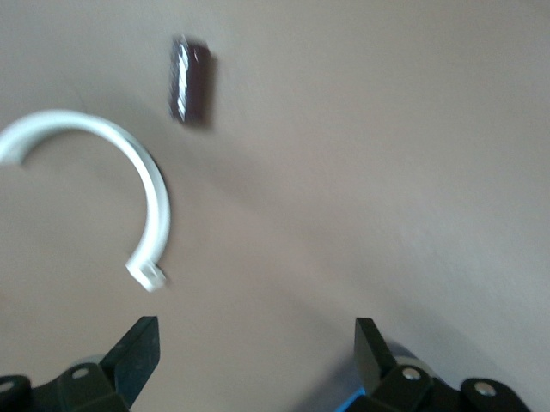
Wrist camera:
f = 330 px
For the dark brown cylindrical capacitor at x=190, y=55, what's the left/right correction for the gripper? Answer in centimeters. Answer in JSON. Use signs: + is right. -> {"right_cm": -5.8}
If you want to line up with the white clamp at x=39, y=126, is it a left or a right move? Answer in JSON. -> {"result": "left"}
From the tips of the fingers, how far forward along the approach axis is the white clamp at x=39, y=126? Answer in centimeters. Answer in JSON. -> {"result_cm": 12.4}
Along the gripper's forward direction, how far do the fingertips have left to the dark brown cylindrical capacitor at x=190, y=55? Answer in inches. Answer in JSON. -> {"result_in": 4.4}
